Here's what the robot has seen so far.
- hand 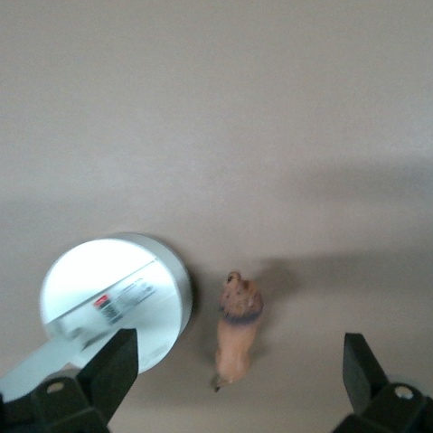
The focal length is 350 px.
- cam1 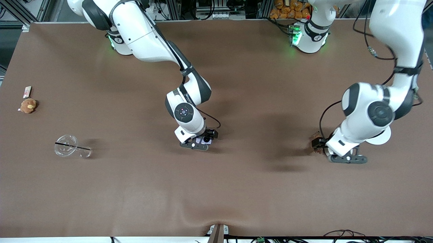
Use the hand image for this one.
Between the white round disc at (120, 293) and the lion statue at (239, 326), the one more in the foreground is the lion statue.
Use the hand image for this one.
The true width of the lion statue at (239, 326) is 1.2 inches.
